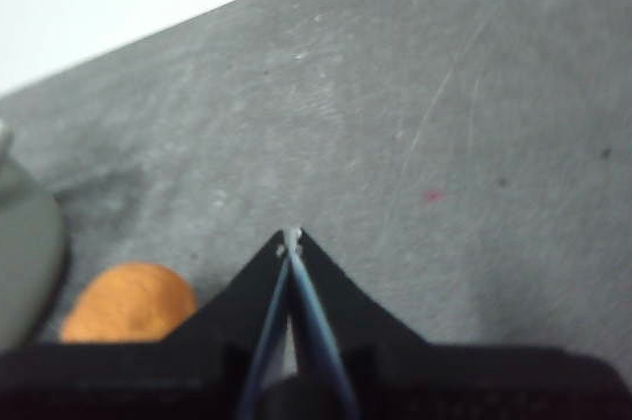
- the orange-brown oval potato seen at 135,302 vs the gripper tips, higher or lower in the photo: lower
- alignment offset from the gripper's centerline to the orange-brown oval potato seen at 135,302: 7.3 cm to the left; 8.6 cm down
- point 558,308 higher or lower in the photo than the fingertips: lower
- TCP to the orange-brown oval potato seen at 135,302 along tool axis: 8.6 cm
